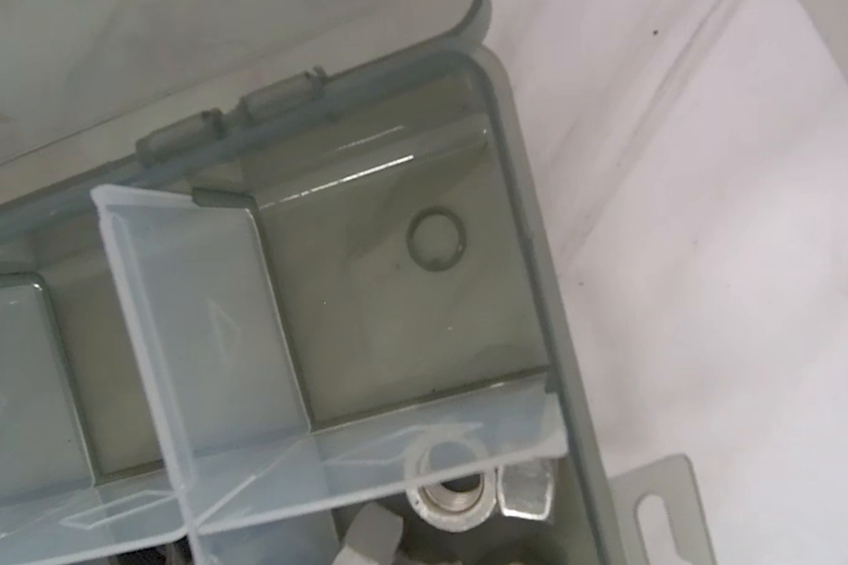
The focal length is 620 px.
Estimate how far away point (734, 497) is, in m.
0.15
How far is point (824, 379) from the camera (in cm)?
14.5
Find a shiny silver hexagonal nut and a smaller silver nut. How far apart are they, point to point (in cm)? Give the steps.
Shiny silver hexagonal nut: at (373, 535), depth ≈ 15.1 cm
Smaller silver nut: at (459, 500), depth ≈ 15.3 cm
Offset across the image ≈ 2.2 cm
Depth offset = 15.3 - 15.1 = 0.2 cm
Total distance = sqrt(offset across the image^2 + depth offset^2) = sqrt(2.2^2 + 0.2^2) = 2.2 cm
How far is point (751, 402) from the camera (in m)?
0.15
